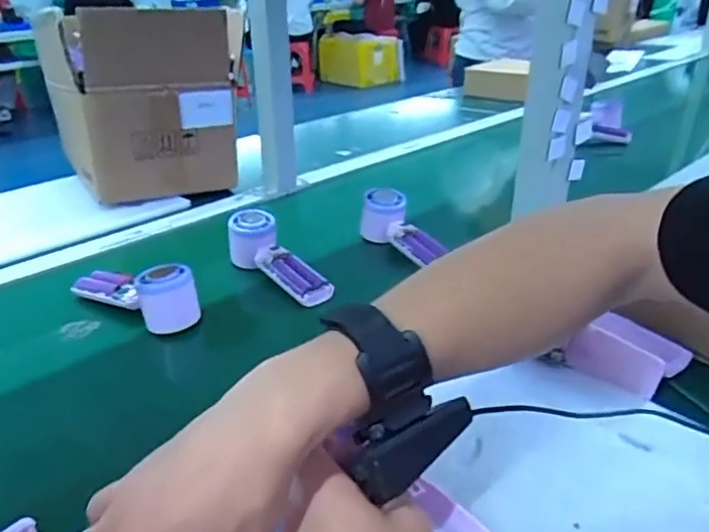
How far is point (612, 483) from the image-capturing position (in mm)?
409

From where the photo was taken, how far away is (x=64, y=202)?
840 millimetres

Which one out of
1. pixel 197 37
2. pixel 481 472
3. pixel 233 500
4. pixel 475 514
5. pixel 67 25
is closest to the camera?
pixel 233 500

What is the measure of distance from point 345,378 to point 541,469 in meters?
0.21

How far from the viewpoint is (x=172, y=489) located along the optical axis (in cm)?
27.0

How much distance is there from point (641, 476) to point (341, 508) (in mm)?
230

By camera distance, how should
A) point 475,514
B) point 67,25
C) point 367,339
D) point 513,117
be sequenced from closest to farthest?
point 367,339, point 475,514, point 67,25, point 513,117

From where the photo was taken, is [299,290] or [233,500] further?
[299,290]

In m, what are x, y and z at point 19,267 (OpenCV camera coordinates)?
(-0.414, 0.002, 0.705)

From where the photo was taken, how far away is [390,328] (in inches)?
11.66

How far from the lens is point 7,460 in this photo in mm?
465

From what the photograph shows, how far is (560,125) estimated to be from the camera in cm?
57.7

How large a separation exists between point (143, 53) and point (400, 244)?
0.44m

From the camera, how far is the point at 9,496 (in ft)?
1.50

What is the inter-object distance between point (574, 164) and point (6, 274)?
26.21 inches

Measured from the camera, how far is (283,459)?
27.2 centimetres

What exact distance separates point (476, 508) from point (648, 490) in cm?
11.8

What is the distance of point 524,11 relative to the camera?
5.992ft

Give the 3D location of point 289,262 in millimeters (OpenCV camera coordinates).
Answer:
(-73, -4, 660)

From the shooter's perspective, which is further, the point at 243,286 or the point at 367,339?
the point at 243,286

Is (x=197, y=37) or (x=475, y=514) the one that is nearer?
(x=475, y=514)

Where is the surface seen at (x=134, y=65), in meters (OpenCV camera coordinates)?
(-0.308, -0.279, 0.809)

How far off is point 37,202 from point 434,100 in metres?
1.03
